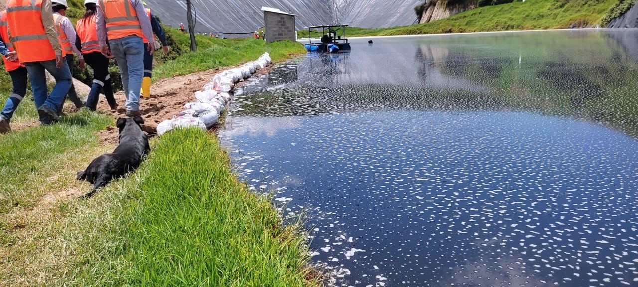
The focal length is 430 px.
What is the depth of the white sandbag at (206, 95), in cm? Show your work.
Edge pixels: (194, 95), (217, 93)
True size: about 35.0 cm
Size in the image = sqrt((217 - 194)^2 + (95 - 93)^2) = 23 px
Distance from the camera = focal length * true size / size in the image = 430 * 35.0 / 23 = 654.3 cm
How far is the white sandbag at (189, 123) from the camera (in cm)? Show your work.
Edge pixels: (172, 122), (205, 125)
True size: about 36.8 cm
Size in the image = sqrt((205 - 172)^2 + (125 - 122)^2) = 33 px
Distance from the camera = focal length * true size / size in the image = 430 * 36.8 / 33 = 479.5 cm
